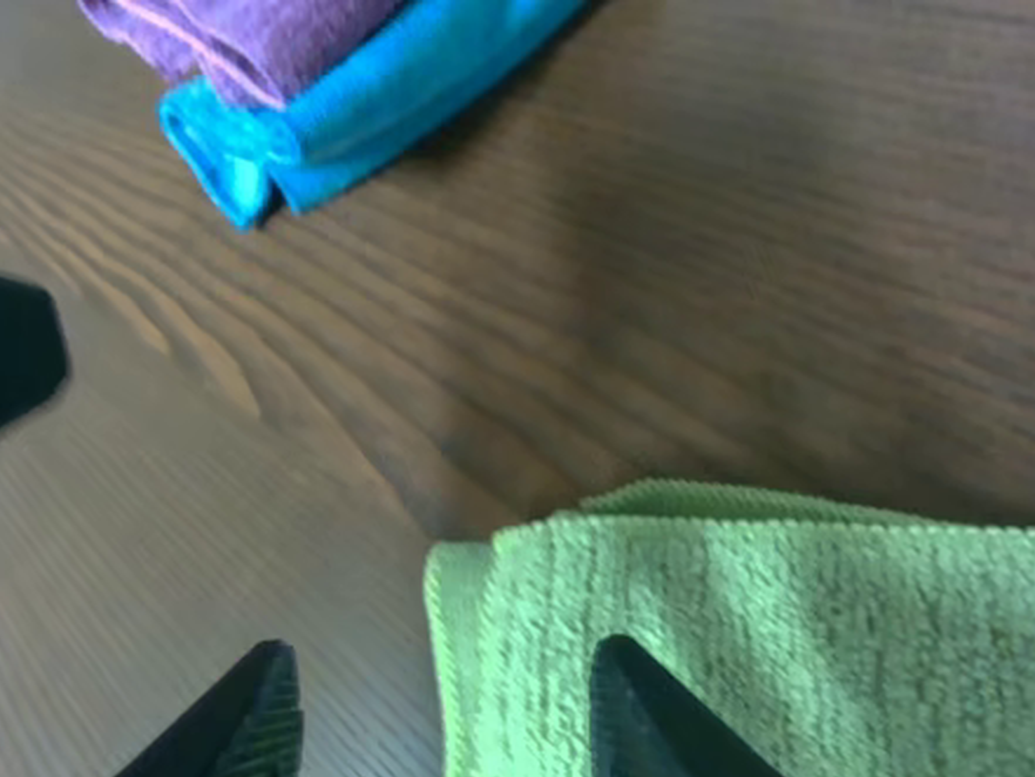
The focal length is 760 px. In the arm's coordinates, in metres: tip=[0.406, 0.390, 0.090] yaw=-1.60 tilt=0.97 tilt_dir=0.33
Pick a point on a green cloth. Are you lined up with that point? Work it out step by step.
Green cloth: pixel (944, 665)
Going straight down, the gripper lands at: (573, 728)
Gap right in the picture: about 0.060 m
Gap up in the picture: about 0.008 m
Picture right, in the arm's axes = (cos(yaw), sin(yaw)) = (cos(-1.60), sin(-1.60)) = (-0.029, -1.000)
Picture up, in the arm's axes = (-sin(yaw), cos(yaw)) = (1.000, -0.029)
Move = gap right * picture right + gap up * picture up = 0.060 * (-0.029, -1.000) + 0.008 * (1.000, -0.029) = (0.006, -0.060) m
Goal = tip + move = (0.406, 0.390) + (0.006, -0.060) = (0.412, 0.330) m
Distance to move = sqrt(0.006^2 + (-0.060)^2) = 0.060 m
Lined up (within 0.02 m)? 0.060 >= 0.02, so no
